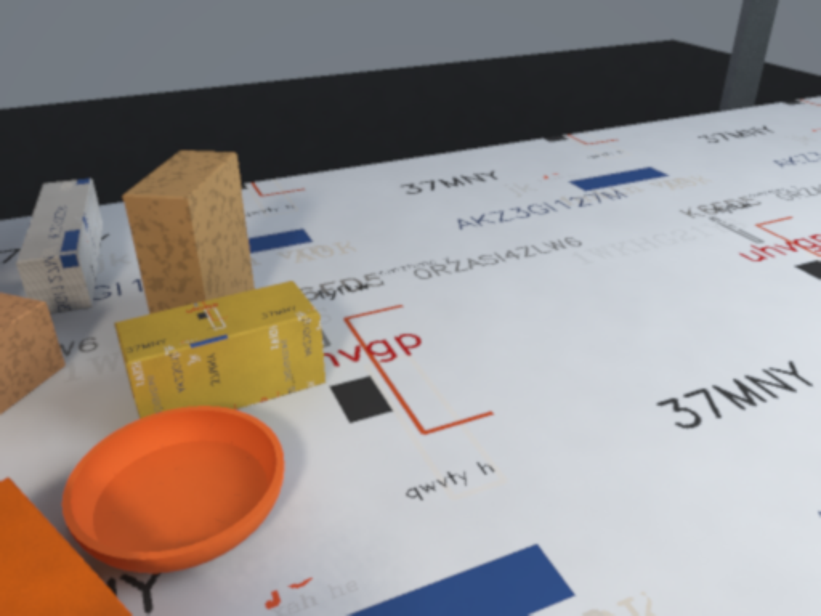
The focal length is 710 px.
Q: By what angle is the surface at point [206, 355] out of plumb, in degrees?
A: Around 0°.
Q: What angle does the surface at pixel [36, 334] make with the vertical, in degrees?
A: Around 0°.
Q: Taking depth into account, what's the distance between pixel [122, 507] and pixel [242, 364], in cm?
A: Around 6.7 cm.
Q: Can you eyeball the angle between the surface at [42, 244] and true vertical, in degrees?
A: Around 90°.
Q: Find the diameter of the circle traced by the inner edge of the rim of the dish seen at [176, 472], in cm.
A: Around 6.5 cm.
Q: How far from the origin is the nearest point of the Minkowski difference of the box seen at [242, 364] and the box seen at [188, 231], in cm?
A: Around 0.5 cm.
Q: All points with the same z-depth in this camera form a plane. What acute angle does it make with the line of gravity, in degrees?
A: Around 31°.
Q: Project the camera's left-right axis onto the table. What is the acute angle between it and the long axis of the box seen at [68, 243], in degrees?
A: Around 72°.
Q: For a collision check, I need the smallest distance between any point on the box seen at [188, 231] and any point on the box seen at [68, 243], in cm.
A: Around 5.2 cm.
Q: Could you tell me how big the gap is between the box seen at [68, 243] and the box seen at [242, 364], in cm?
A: Around 8.2 cm.
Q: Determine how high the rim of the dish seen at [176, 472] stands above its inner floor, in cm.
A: Around 1.1 cm.
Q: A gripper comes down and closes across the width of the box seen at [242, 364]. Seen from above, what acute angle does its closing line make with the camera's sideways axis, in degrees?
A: Around 63°.
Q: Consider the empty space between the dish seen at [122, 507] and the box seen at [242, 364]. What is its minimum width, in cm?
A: Around 0.6 cm.
